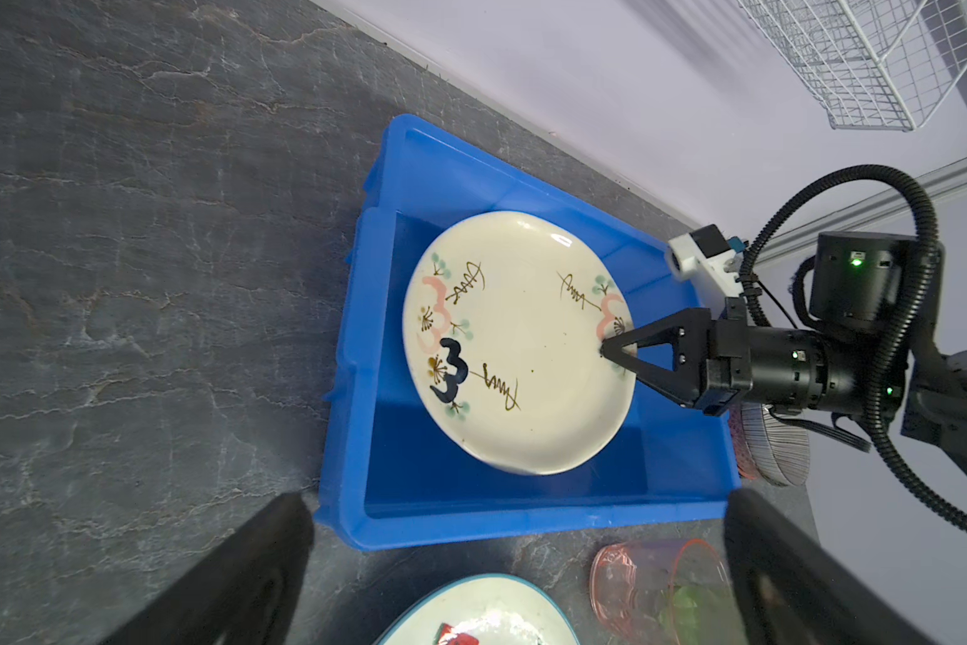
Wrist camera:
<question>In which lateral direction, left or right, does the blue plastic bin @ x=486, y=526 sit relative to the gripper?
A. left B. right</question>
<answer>A. left</answer>
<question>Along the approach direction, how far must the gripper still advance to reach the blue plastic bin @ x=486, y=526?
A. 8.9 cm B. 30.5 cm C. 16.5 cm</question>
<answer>A. 8.9 cm</answer>
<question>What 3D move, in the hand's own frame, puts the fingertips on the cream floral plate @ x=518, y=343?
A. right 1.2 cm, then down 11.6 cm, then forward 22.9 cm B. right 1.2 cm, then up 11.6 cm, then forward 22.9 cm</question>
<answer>A. right 1.2 cm, then down 11.6 cm, then forward 22.9 cm</answer>
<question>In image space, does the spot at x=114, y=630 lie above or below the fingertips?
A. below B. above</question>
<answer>A. below</answer>
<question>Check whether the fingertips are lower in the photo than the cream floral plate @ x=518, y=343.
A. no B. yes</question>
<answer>B. yes</answer>
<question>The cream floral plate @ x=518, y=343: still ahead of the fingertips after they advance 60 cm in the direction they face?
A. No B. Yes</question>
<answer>A. No</answer>
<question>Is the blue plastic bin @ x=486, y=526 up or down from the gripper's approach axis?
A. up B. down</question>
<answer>B. down</answer>
